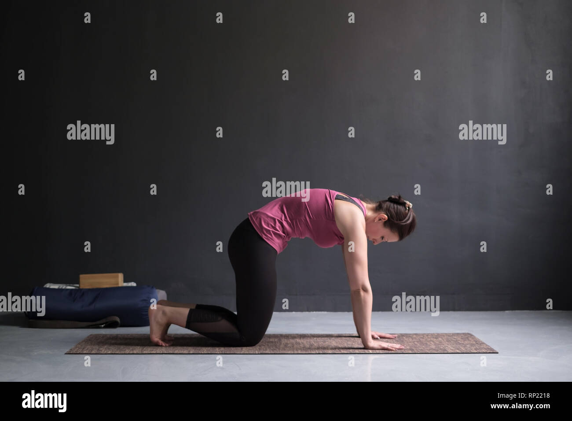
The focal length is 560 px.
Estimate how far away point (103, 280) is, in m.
3.896
